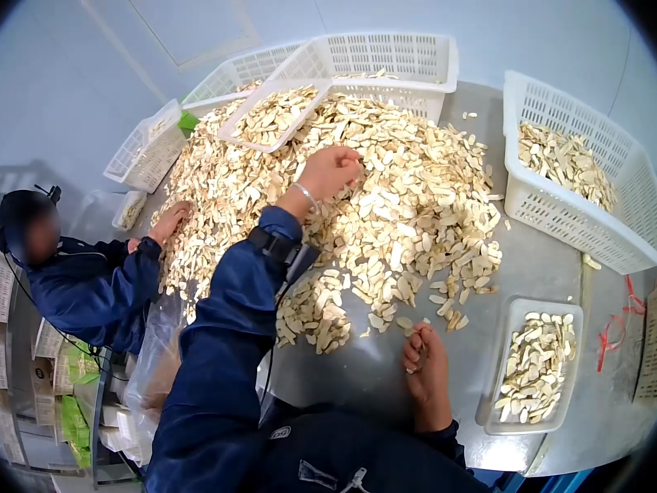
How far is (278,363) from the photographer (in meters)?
0.489

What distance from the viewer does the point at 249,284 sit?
0.328 meters

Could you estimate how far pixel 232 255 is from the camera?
0.332 metres

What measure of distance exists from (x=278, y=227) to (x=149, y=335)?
72.8 centimetres

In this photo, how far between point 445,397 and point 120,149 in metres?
1.906

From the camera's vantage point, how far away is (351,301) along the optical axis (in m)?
0.501

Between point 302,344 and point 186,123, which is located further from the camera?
point 186,123

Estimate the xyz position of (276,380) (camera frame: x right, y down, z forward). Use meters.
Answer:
(-0.110, 0.290, 0.479)

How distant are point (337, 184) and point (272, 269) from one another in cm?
16.1

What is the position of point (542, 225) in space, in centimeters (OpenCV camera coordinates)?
(48.1, -4.4, 40.7)

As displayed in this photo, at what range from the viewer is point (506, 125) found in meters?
0.348

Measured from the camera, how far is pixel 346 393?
42.2 cm

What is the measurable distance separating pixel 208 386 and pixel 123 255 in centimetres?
91.9

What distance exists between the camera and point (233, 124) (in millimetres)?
559

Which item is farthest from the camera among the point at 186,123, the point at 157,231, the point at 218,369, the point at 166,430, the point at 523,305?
the point at 186,123

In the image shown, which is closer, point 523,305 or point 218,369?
point 218,369

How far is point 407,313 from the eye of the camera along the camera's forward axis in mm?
460

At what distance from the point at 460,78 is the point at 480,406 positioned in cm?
99.0

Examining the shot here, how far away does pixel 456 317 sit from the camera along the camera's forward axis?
16.78 inches

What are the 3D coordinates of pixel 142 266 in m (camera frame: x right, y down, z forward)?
(-0.562, 0.062, 0.608)

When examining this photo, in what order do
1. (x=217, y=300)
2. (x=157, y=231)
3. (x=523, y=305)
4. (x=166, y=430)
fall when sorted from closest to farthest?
(x=166, y=430)
(x=217, y=300)
(x=523, y=305)
(x=157, y=231)

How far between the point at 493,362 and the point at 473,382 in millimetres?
56

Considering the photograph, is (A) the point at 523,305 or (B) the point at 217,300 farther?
(A) the point at 523,305
